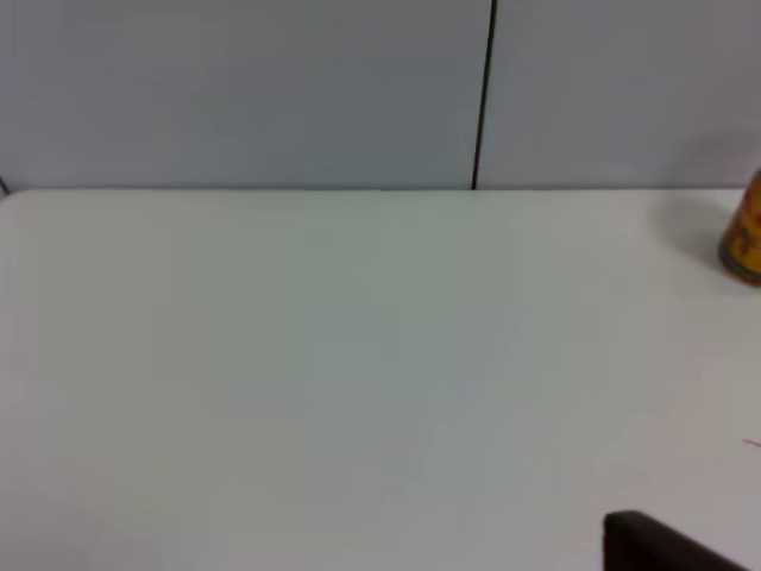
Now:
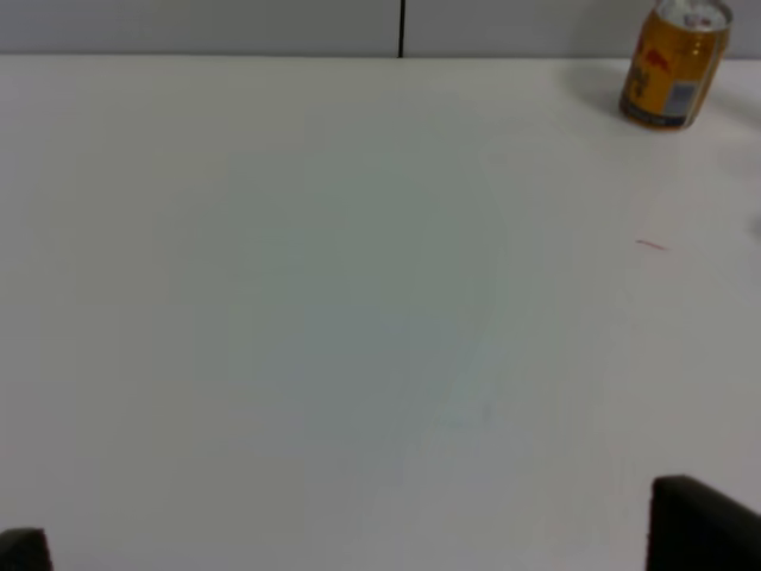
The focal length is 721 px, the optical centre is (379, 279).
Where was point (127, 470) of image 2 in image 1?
out of view
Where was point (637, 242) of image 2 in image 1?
out of view
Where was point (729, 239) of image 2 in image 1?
out of view
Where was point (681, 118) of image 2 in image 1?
out of view
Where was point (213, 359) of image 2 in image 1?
out of view
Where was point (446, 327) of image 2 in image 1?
out of view
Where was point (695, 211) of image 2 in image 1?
out of view
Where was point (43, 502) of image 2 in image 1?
out of view
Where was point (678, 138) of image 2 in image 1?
out of view
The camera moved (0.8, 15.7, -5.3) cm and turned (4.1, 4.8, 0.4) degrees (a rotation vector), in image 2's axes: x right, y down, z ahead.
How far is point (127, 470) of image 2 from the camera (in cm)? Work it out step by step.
Match in image 1: out of view, so can't triangulate
Estimated depth: about 34.8 cm
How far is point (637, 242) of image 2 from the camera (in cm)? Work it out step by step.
Match in image 1: out of view, so can't triangulate
Estimated depth: about 45.7 cm
